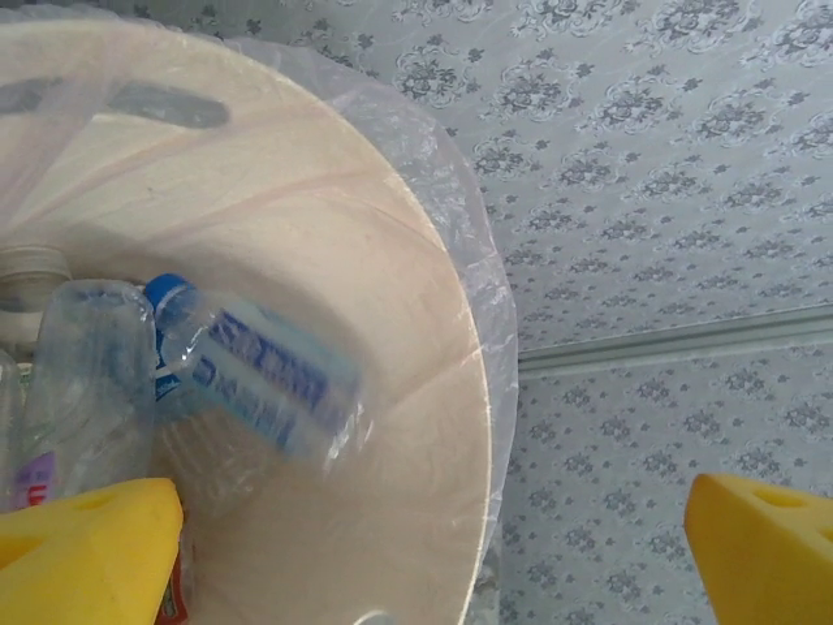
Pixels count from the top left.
1. Considering only up and down in the image, which one takes the gripper away from the bin seen at column 163, row 150?
Down
2. To avoid a collision with the bottle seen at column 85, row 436, should the gripper sidestep left or right?
Right
3. If the robot moves its gripper to the left, does the gripper head away from the blue cap seen at column 163, row 285?
Nope
4. Horizontally in the frame, is the hand to the right or left of the bin seen at column 163, row 150?
Right
5. Does moving the gripper forward 340 mm result in the fingertips passing the bin seen at column 163, row 150?
Yep
6. In image coordinates, must the blue cap seen at column 163, row 285 move up or down to reach the bin seen at column 163, row 150?
Up
7. Considering only the vertical axis of the image, is the bin seen at column 163, row 150 down or up from the bottle?
Up
